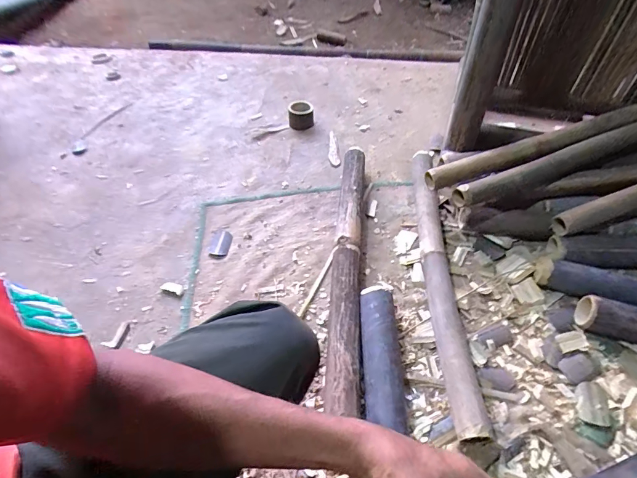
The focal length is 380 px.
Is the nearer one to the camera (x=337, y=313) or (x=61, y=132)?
(x=337, y=313)

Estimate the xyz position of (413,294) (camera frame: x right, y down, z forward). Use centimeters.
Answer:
(18.4, 10.8, 73.1)

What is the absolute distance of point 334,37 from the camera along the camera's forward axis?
70.76 inches

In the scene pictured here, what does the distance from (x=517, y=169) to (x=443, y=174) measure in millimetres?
138

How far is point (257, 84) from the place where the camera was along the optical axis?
1228mm

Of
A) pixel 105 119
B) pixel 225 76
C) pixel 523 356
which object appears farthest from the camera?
pixel 225 76

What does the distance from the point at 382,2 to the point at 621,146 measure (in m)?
1.678

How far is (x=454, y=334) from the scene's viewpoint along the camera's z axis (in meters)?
0.612

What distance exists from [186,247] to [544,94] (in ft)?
3.275

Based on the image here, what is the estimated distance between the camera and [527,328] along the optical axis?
0.677 metres

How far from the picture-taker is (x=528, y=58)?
0.931 m

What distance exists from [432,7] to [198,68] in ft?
4.606

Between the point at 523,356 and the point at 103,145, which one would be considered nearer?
the point at 523,356

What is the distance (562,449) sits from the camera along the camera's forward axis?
547 millimetres

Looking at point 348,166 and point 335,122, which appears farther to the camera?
point 335,122

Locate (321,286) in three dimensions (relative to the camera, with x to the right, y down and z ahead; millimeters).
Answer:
(5, 93, 749)

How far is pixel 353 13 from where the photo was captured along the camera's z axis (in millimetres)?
1946

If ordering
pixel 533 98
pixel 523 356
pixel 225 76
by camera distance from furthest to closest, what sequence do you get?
pixel 225 76 → pixel 533 98 → pixel 523 356

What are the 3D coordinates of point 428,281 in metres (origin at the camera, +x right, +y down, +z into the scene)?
(0.205, 0.079, 0.707)

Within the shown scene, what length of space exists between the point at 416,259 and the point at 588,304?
301 mm

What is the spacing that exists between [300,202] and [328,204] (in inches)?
2.66

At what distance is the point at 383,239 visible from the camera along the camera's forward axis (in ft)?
2.718

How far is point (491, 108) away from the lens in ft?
3.393
